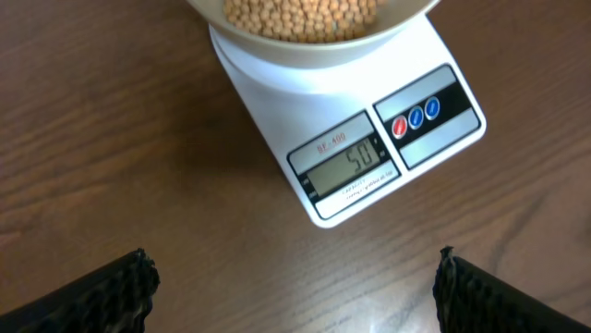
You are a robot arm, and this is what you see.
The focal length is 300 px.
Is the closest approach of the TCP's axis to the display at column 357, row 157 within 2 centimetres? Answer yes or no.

no

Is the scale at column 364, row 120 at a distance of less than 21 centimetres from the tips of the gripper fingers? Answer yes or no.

yes

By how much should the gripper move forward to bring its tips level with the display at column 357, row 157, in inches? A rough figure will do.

approx. 5 inches

